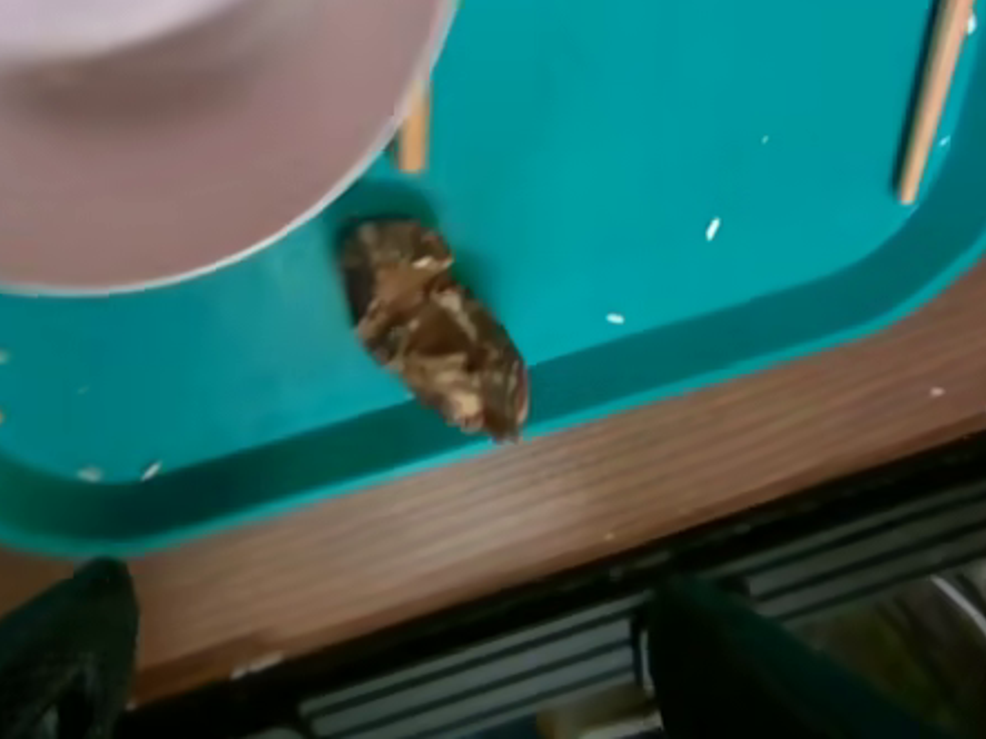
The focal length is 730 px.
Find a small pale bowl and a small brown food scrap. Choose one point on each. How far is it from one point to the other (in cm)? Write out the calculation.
Small pale bowl: at (83, 92), depth ≈ 14.3 cm
Small brown food scrap: at (435, 355), depth ≈ 17.5 cm
Difference in the image plane ≈ 8.9 cm
Depth difference = 17.5 − 14.3 = 3.2 cm
Total distance = √(difference in the image plane² + depth difference²) = √(8.9² + 3.2²) = 9.5 cm
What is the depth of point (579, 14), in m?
0.159
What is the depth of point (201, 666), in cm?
27.5
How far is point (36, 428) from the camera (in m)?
0.195
